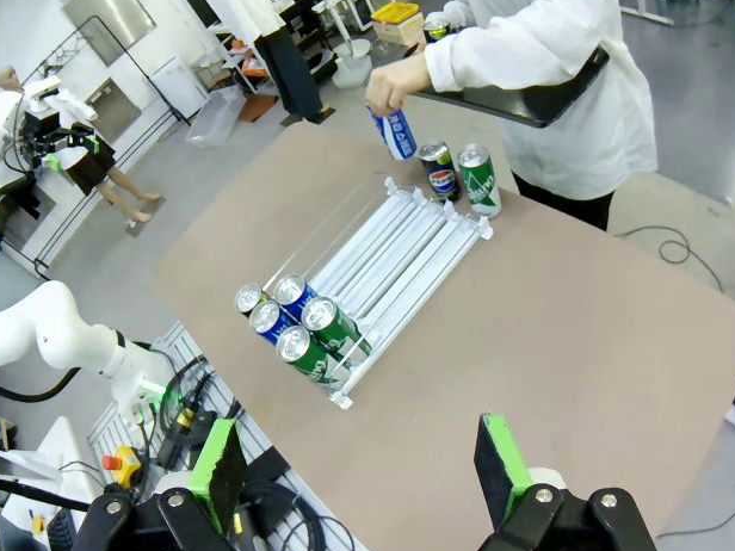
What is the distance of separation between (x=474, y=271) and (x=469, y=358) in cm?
15.2

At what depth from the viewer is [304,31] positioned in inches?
121.03

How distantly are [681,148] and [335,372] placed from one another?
1870 mm

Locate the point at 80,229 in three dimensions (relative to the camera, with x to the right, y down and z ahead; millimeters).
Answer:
(-3044, -518, 3923)

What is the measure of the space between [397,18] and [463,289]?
2604mm

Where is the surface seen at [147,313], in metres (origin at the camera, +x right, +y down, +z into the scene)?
(-1.349, 0.221, 2.433)

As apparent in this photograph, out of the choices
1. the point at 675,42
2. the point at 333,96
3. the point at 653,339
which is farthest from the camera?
the point at 333,96

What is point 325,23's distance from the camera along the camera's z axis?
3.19 metres

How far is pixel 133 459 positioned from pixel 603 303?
0.95 m

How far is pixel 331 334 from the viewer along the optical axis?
0.63 meters

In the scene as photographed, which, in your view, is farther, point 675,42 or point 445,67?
point 675,42

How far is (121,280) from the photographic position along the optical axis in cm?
281.3

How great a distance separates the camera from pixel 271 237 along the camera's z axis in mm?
1054

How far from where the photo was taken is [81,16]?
110.90 inches

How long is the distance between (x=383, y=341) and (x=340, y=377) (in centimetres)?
9.3

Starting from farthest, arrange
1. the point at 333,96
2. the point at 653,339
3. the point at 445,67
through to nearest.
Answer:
the point at 333,96
the point at 445,67
the point at 653,339

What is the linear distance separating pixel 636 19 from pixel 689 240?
1.79m

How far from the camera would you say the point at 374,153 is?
3.354 feet

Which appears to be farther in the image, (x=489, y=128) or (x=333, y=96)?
(x=333, y=96)

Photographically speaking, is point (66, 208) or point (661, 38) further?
point (66, 208)

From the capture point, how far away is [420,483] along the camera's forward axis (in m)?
0.57

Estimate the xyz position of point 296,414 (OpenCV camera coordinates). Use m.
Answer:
(-0.127, 0.248, 0.746)

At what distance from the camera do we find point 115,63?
3.27 m
